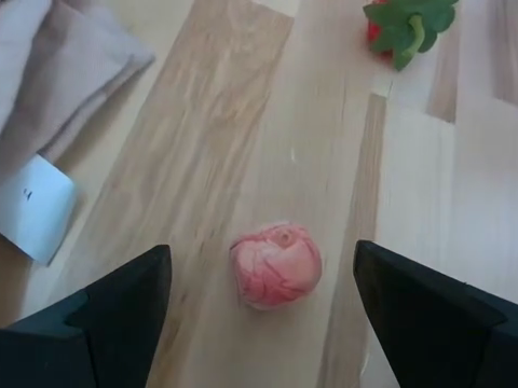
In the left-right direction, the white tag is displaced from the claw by 70 mm to the left.
